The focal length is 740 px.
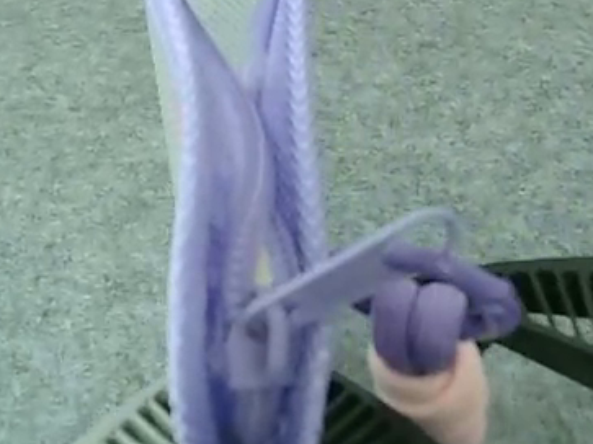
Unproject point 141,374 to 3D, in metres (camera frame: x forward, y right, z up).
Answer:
(0.300, -0.064, -0.063)

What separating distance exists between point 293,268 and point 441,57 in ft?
1.182

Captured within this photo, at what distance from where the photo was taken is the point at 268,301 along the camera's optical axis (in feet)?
0.291

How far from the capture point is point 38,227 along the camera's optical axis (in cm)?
33.8

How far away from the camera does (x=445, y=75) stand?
42.3 cm

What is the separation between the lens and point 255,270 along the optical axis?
93 millimetres

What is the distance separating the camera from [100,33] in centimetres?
41.8

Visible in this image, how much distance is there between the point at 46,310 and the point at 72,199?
0.197ft

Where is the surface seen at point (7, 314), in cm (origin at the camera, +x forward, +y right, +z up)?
(31.1, -12.2, -3.9)

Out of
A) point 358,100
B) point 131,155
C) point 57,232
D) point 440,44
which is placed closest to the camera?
point 57,232

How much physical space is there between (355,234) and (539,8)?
0.218m

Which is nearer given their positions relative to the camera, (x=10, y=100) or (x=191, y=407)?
(x=191, y=407)

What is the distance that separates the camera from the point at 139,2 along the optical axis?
17.17 inches

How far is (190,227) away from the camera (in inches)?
3.52

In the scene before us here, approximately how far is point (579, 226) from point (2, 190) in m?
0.280

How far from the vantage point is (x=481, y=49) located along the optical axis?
0.439 m

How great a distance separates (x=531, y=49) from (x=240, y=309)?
0.398 metres

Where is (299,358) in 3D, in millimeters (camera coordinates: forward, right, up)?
(93, 0, -17)

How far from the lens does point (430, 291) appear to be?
0.092 m

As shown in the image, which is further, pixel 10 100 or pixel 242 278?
pixel 10 100

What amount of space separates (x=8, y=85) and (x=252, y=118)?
0.321 meters

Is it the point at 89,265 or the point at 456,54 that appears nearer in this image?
the point at 89,265

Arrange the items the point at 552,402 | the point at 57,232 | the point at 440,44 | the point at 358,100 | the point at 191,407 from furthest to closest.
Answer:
the point at 440,44
the point at 358,100
the point at 57,232
the point at 552,402
the point at 191,407
